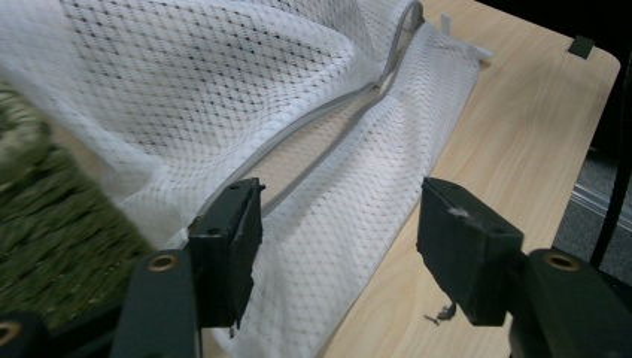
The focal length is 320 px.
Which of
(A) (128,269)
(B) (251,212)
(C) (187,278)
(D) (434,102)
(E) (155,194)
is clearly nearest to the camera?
(C) (187,278)

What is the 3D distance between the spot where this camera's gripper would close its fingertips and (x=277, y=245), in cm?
9.1

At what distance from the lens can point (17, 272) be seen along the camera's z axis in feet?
0.298

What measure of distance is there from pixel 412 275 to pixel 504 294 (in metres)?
0.127

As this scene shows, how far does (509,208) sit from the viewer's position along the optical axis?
0.229 meters

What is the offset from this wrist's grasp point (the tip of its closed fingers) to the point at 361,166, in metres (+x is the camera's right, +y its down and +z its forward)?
(0.024, -0.017, 0.125)

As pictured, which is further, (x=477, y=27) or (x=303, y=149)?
(x=477, y=27)

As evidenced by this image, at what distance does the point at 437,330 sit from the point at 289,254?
0.091 meters

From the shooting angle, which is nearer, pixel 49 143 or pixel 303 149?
pixel 49 143

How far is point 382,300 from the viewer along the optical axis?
0.182 m

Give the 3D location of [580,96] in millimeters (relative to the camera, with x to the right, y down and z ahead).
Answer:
(263, -83, 319)

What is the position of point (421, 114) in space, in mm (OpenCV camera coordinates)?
(89, -55, 273)

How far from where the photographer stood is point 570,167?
0.848 ft

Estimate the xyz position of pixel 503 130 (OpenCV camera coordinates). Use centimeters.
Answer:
(16.1, -4.2, 27.8)

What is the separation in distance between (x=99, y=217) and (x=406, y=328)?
0.506 feet

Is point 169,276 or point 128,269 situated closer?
point 169,276

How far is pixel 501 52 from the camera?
1.158 feet

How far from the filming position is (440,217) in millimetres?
89

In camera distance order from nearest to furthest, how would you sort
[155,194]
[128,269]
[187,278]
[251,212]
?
1. [187,278]
2. [251,212]
3. [128,269]
4. [155,194]

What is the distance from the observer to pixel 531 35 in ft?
1.263

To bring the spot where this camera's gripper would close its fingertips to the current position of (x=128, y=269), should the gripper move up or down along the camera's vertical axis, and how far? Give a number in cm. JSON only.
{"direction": "down", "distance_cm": 2.8}

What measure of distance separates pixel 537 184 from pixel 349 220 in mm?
152

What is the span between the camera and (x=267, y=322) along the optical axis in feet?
0.559

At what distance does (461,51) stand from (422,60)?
0.050 meters

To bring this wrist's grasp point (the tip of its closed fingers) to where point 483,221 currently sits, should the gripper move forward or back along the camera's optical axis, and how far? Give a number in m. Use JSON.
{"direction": "back", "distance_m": 0.039}

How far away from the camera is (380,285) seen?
187mm

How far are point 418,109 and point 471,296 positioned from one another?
0.227m
